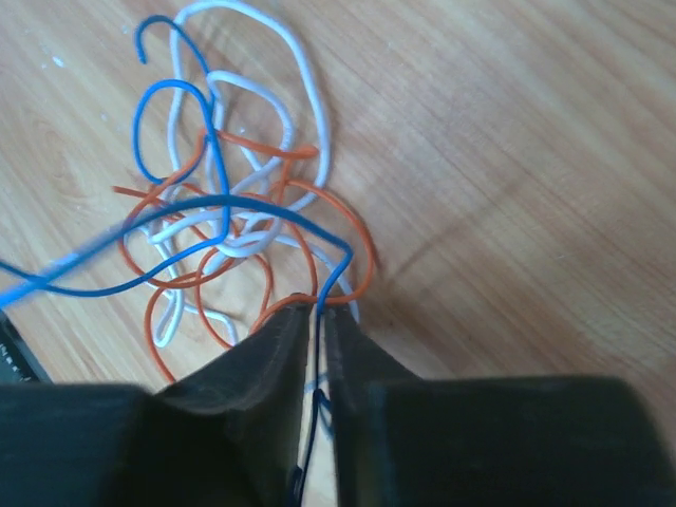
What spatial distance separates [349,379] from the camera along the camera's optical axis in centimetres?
7.8

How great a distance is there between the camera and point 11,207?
27.3 cm

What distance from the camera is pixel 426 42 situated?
11.2 cm

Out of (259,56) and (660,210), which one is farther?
(259,56)

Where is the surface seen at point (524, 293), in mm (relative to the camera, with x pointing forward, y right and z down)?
(116, 48, 10)

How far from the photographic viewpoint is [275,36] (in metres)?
0.136

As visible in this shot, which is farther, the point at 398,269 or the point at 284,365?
the point at 398,269

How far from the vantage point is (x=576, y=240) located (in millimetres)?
106

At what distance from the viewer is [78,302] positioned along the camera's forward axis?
10.13 inches

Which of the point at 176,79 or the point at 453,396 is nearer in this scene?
the point at 453,396

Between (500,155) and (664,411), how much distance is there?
0.234 feet

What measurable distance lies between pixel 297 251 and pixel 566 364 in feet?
0.286

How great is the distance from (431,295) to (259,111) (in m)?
0.080

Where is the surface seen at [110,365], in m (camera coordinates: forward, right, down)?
(0.257, -0.130, 0.064)

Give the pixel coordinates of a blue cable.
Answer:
(286, 211)

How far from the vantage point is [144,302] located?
0.218 metres

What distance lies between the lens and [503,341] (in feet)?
0.403

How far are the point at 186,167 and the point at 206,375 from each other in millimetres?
106
